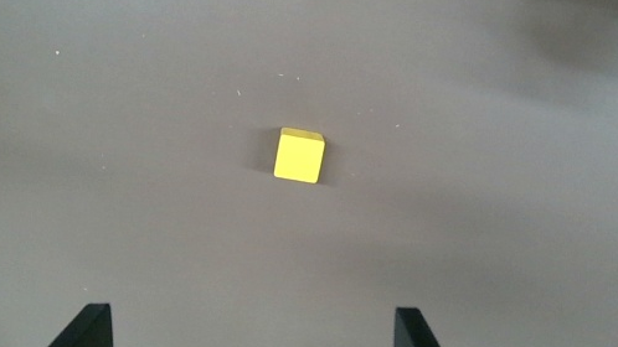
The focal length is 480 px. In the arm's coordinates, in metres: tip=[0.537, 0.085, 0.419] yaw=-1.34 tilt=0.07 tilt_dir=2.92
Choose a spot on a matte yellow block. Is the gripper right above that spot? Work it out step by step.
Matte yellow block: at (299, 158)
Spot straight below the gripper: (287, 136)
Gap right in the picture ≈ 0.014 m
Gap up in the picture ≈ -0.025 m
Picture right, in the arm's axes = (cos(yaw), sin(yaw)) = (cos(-1.34), sin(-1.34)) = (0.229, -0.973)
Picture up, in the arm's axes = (-sin(yaw), cos(yaw)) = (0.973, 0.229)
Move = gap right × picture right + gap up × picture up = 0.014 × (0.229, -0.973) + (-0.025) × (0.973, 0.229) = (-0.021, -0.019) m
Goal = tip + move = (0.537, 0.085) + (-0.021, -0.019) = (0.516, 0.066) m
Distance to move = √((-0.021)² + (-0.019)²) = 0.028 m
Lined up (within 0.02 m)? 0.028 ≥ 0.02, so no
